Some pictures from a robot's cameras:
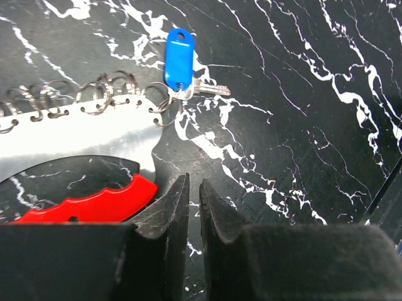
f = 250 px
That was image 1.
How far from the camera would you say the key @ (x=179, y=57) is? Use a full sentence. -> The camera depth at the key @ (x=179, y=57) is 18.6 cm.
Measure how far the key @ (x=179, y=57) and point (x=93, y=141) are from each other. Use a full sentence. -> As the crow flies, the key @ (x=179, y=57) to point (x=93, y=141) is 8.8 cm.
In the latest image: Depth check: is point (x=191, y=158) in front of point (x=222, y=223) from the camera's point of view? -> no
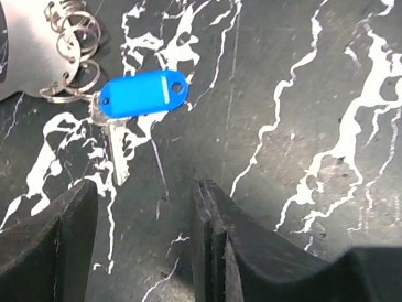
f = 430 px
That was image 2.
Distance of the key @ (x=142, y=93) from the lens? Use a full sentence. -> In this image, the depth of the key @ (x=142, y=93) is roughly 22.8 cm.
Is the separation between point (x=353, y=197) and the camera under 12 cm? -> no
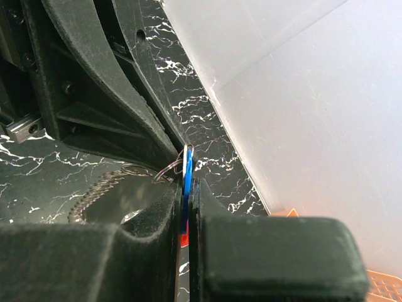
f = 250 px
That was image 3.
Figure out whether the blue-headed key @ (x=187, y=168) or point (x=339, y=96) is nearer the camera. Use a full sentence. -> Of the two, point (x=339, y=96) and the blue-headed key @ (x=187, y=168), the one nearest the camera is the blue-headed key @ (x=187, y=168).
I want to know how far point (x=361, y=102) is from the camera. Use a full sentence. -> The range from the camera to point (x=361, y=102) is 58.3 cm.
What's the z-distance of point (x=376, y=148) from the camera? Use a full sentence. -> From the viewpoint of this photo, point (x=376, y=148) is 58.7 cm away.
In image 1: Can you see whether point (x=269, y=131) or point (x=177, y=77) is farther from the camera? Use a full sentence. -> Comparing point (x=269, y=131) with point (x=177, y=77), the object at greater depth is point (x=269, y=131).
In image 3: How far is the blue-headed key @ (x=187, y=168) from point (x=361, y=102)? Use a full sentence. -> The estimated distance from point (x=361, y=102) to the blue-headed key @ (x=187, y=168) is 61.1 cm.
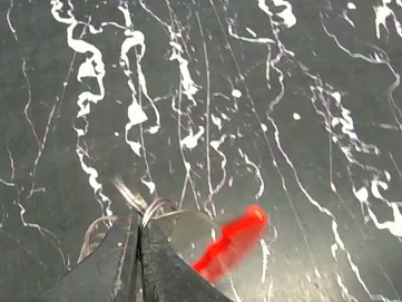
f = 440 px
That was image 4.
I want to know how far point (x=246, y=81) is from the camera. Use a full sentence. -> Point (x=246, y=81) appears at a camera distance of 35.6 cm.
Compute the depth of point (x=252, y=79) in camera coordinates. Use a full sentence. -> Point (x=252, y=79) has a depth from the camera of 35.7 cm.
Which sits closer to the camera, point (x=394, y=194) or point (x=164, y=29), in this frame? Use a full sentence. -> Of point (x=164, y=29) and point (x=394, y=194), the one nearer the lens is point (x=394, y=194).
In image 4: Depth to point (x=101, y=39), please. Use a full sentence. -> The camera sees point (x=101, y=39) at a depth of 37.3 cm.
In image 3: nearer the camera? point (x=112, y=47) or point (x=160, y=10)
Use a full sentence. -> Between point (x=112, y=47) and point (x=160, y=10), the one closer to the camera is point (x=112, y=47).
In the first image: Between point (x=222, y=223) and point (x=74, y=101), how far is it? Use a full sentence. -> Point (x=74, y=101) and point (x=222, y=223) sit about 13.8 cm from each other.
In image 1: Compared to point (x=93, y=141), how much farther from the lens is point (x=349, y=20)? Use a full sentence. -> Measured from the camera, point (x=349, y=20) sits behind point (x=93, y=141) by 8.6 cm.
